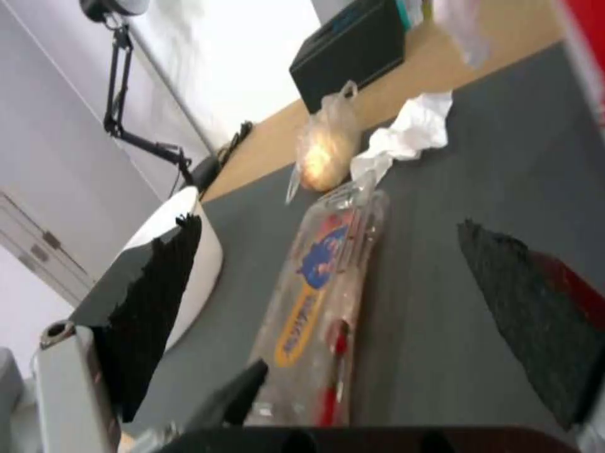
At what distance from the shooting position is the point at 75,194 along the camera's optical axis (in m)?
1.039

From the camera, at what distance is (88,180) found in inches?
42.95

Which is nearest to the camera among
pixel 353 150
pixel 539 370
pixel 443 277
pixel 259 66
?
pixel 539 370

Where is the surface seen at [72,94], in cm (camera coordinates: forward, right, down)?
(113.4, -86.5, -36.9)

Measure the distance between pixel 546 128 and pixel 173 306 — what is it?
32.1cm

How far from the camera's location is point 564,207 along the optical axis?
223 millimetres

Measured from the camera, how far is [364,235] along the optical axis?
28.6cm

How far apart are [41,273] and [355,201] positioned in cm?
99.9

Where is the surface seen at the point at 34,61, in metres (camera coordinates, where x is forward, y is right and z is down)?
(1.047, -0.925, -0.424)

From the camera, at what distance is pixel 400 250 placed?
0.954ft

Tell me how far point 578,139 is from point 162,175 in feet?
4.287

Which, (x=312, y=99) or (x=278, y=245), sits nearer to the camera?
(x=278, y=245)

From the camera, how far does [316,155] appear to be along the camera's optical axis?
42.1 cm

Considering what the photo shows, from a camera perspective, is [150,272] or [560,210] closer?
[150,272]

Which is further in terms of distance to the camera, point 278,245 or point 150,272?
point 278,245

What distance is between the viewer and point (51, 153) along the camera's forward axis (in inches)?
39.91

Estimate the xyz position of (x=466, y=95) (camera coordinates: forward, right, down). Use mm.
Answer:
(369, 195, -118)

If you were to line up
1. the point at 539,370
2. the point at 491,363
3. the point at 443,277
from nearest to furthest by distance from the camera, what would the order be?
the point at 539,370, the point at 491,363, the point at 443,277

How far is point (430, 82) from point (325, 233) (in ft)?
0.865

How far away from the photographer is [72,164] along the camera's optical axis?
1.059 m

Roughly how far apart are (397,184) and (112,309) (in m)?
0.322

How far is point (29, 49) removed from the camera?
104.1 centimetres

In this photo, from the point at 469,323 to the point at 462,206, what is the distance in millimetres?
94
